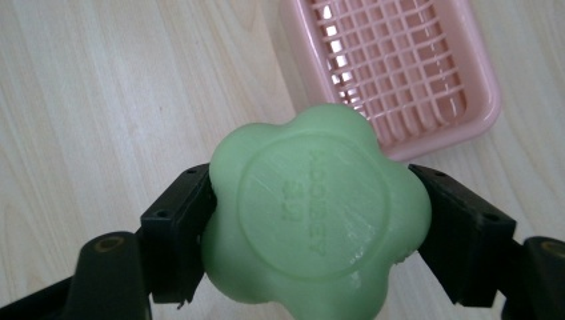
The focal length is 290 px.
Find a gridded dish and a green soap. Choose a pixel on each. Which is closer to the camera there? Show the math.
Gridded dish: at (391, 55), depth ≈ 16.0 cm
Green soap: at (323, 216), depth ≈ 6.9 cm
Compare the depths: 6.9 < 16.0
Answer: green soap
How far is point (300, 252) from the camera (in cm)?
6.8
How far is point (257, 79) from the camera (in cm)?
17.4
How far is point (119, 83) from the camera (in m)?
0.174
